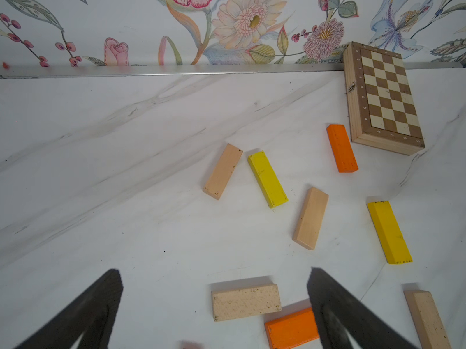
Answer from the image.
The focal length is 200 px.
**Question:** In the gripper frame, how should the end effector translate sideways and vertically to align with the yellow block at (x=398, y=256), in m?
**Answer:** Right 0.273 m, down 0.153 m

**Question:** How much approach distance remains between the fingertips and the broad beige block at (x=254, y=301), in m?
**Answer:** Roughly 0.092 m

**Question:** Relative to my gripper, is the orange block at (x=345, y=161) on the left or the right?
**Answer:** Right

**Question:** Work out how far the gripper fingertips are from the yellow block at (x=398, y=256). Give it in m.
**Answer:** Roughly 0.344 m

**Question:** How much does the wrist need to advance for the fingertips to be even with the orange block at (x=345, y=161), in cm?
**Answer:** Roughly 25.4 cm

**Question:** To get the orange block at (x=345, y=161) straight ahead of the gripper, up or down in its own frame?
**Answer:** Down

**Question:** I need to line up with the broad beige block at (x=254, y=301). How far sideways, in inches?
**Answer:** Right 2.0 in

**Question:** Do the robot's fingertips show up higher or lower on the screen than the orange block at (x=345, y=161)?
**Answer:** Lower

